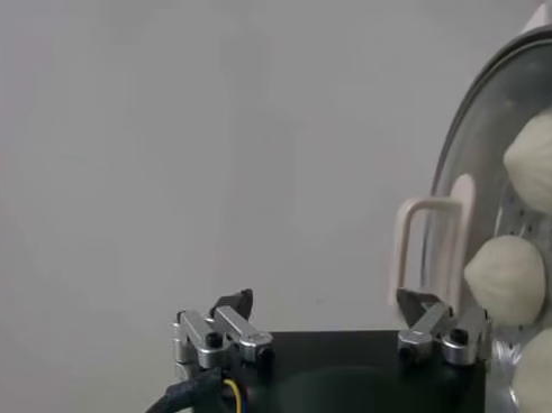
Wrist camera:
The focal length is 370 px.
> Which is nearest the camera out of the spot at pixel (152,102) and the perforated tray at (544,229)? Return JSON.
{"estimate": "perforated tray at (544,229)"}
